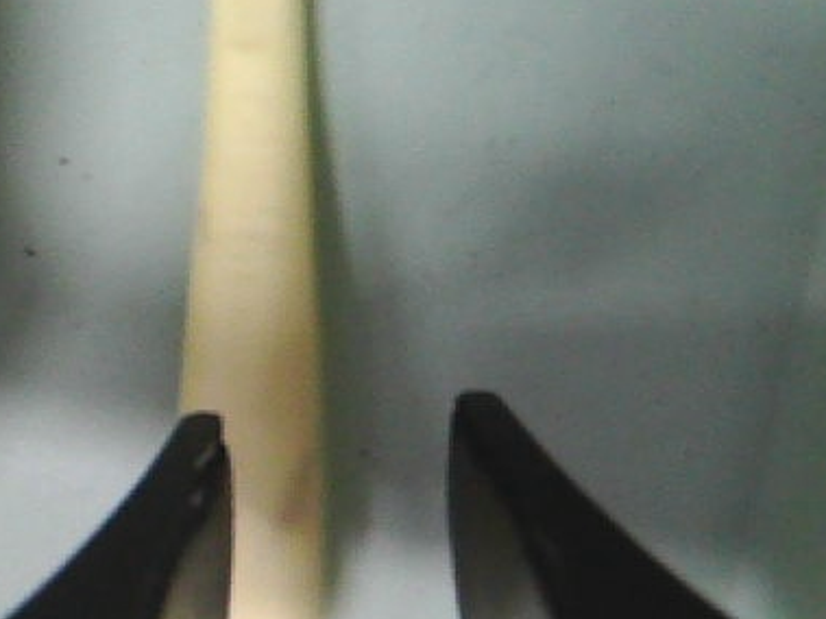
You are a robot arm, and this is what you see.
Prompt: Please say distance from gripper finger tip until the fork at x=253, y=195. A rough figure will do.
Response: The fork at x=253, y=195 sits 4 cm from the gripper's fingertips.

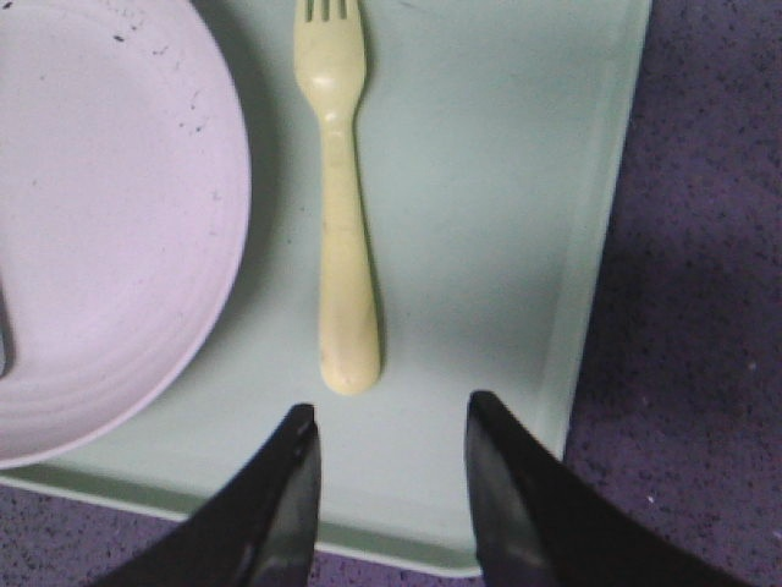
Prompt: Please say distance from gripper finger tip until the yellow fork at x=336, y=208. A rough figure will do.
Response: The yellow fork at x=336, y=208 sits 12 cm from the gripper's fingertips.

